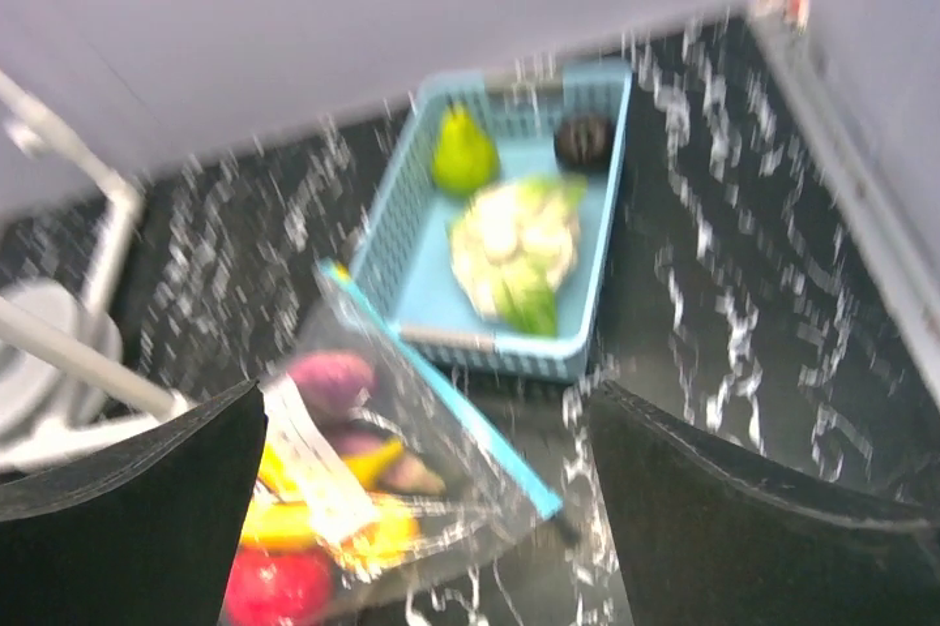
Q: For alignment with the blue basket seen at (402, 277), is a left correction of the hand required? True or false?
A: True.
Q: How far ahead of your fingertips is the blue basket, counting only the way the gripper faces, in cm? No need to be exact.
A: 32 cm more.
